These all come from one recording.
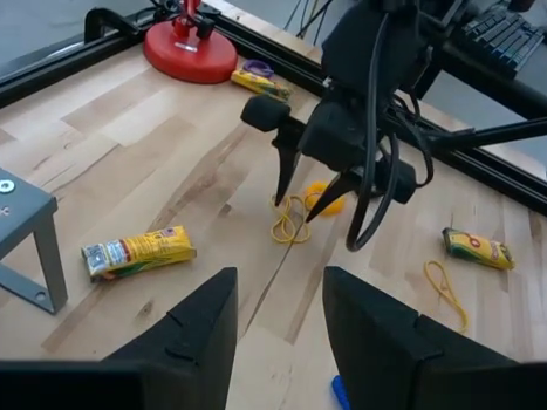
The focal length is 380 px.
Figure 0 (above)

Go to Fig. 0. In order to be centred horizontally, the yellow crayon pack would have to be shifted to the right.
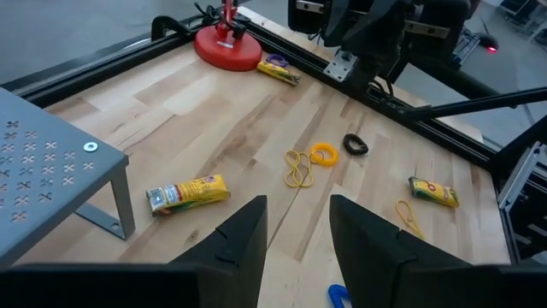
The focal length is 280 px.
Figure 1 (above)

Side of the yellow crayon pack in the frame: left.
